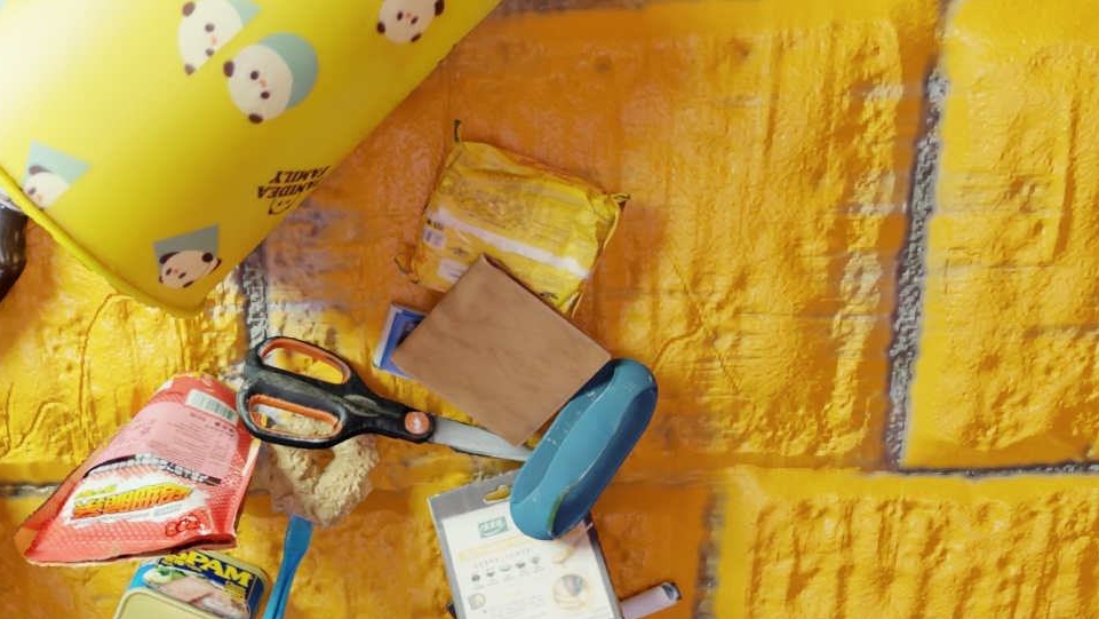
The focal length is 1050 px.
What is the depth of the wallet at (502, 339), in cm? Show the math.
Edges: (435, 305), (561, 408)
Physical span across the line of sight: about 11.1 cm
Span in the image = sqrt((561 - 435)^2 + (408 - 305)^2) = 163 px
Depth = focal length * physical span / span in the image = 1050 * 11.1 / 163 = 71.5 cm
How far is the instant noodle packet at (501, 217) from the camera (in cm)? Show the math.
Edges: (429, 197), (594, 271)
Physical span across the line of sight: about 12.0 cm
Span in the image = sqrt((594 - 429)^2 + (271 - 197)^2) = 181 px
Depth = focal length * physical span / span in the image = 1050 * 12.0 / 181 = 69.6 cm
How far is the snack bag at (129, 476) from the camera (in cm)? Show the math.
Edges: (36, 565), (221, 382)
Physical span across the line of sight: about 17.0 cm
Span in the image = sqrt((221 - 36)^2 + (565 - 382)^2) = 260 px
Depth = focal length * physical span / span in the image = 1050 * 17.0 / 260 = 68.7 cm
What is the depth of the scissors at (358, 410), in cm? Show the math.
Edges: (242, 368), (523, 462)
Physical span across the line of sight: about 21.1 cm
Span in the image = sqrt((523 - 242)^2 + (462 - 368)^2) = 296 px
Depth = focal length * physical span / span in the image = 1050 * 21.1 / 296 = 74.8 cm
